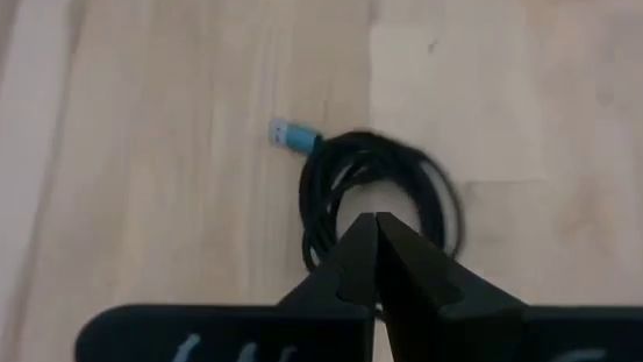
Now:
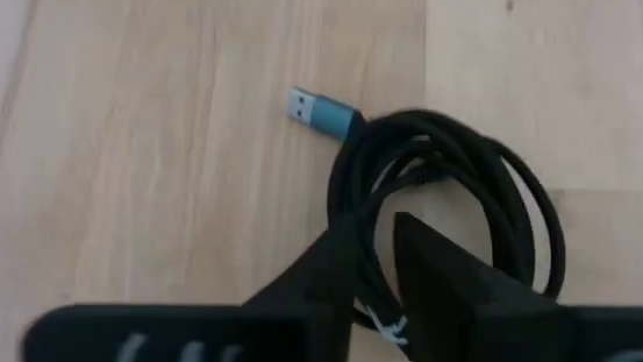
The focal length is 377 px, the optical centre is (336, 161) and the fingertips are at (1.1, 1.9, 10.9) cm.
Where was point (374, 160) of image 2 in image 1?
[331, 167]
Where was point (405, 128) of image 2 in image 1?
[350, 143]
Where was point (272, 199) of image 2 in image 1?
[260, 202]
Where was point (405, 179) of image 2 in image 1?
[353, 181]
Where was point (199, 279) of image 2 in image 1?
[209, 269]
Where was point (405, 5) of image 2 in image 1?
[353, 50]
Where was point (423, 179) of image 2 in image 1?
[367, 180]
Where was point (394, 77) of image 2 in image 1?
[347, 105]
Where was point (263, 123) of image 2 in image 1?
[250, 146]
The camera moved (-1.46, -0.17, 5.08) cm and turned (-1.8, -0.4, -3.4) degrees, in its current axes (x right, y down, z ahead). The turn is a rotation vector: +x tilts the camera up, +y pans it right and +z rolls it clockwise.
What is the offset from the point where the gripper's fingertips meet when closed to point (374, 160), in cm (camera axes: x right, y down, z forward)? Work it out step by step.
Match in image 1: (331, 167)
Lens distortion: small
Corrected for the turn = (331, 167) rotated by (1.8, 0.4, 3.4) degrees = (334, 155)
Disparity in x = 334 - 374 = -40 px
Pixels from centre = 334 - 336 = -2 px
Depth = (focal length * move right - pixels from centre * move ahead) / disparity = (377 * (-1.46) - (-2) * 5.08) / (-40) = (-550.42 - (-10.16)) / (-40) = -540.26 / (-40) = 13.5 cm
Right of the camera = (x - centre x) * depth / focal length = (374 - 336) * 13.5 / 377 = 1.4 cm
Down from the camera = (y - centre y) * depth / focal length = (160 - 161) * 13.5 / 377 = 0.0 cm
Offset = (right, down, depth) - fingertips = (1.4, 0.0, 13.5) - (1.1, 1.9, 10.9) = (0.3, -1.9, 2.6) cm
Is that point where the fingertips would close? no
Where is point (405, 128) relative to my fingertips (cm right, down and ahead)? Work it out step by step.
Match in image 1: (350, 143)
Lens distortion: small
Corrected for the turn = (350, 143) rotated by (1.8, 0.4, 3.4) degrees = (354, 132)
Disparity in x = 354 - 405 = -51 px
Pixels from centre = 354 - 336 = 18 px
Depth = (focal length * move right - pixels from centre * move ahead) / disparity = (377 * (-1.46) - 18 * 5.08) / (-51) = (-550.42 - 91.44) / (-51) = -641.86 / (-51) = 12.6 cm
Right of the camera = (x - centre x) * depth / focal length = (405 - 336) * 12.6 / 377 = 2.3 cm
Down from the camera = (y - centre y) * depth / focal length = (128 - 161) * 12.6 / 377 = -1.1 cm
Offset = (right, down, depth) - fingertips = (2.3, -1.1, 12.6) - (1.1, 1.9, 10.9) = (1.2, -3.0, 1.7) cm
Is that point where the fingertips would close? no
